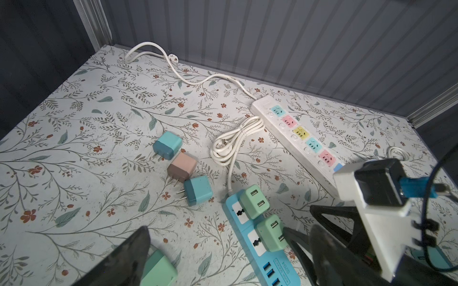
Left or right: which way does the pale blue rounded-square socket block at (167, 145) travel to reach the plug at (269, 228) in this shot?
[1] right
[2] left
Answer: [1] right
Toward the white power strip at (322, 163): does the teal power strip at (271, 264) go closer to the camera or farther from the camera?
[1] closer
[2] farther
Answer: [2] farther
To bring the pale blue rounded-square socket block at (167, 145) to the white power strip at (322, 163), should the robot move it toward the left or the right side of the image?
[1] right
[2] left
Answer: [1] right
quick one: does the teal power strip at (271, 264) move right or left to get to the pale blue rounded-square socket block at (167, 145)?
[1] right
[2] left
Answer: [2] left
I need the image direction: is the teal power strip at (271, 264) up or down from the pale blue rounded-square socket block at (167, 145) in this shot?
[1] down
[2] up
Answer: [1] down
With the plug as the destination, does the white power strip at (322, 163) travel closer to the camera or farther from the camera?
[1] farther
[2] closer
Answer: [2] closer
In this gripper camera view, is the pale blue rounded-square socket block at (167, 145) too wide to fit between fingers that open to 0.11 metres?
[1] No
[2] Yes
Answer: [1] No
